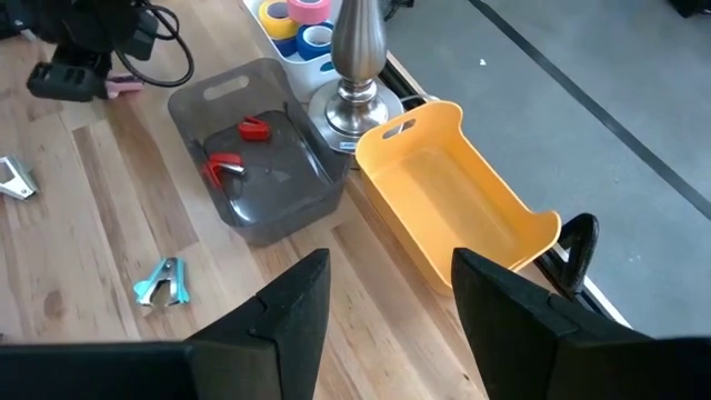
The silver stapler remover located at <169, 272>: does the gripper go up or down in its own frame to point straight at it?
Down

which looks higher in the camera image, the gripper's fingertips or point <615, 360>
The gripper's fingertips

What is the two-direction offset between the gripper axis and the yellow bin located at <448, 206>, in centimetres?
9.4 cm right; 10.6 cm down

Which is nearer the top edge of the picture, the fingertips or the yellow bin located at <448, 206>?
The yellow bin located at <448, 206>

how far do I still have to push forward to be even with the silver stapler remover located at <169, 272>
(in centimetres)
Approximately 23.2 cm

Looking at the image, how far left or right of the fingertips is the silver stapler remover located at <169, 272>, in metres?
0.216 m left

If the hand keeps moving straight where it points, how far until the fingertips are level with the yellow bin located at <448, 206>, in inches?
Approximately 12.4 in

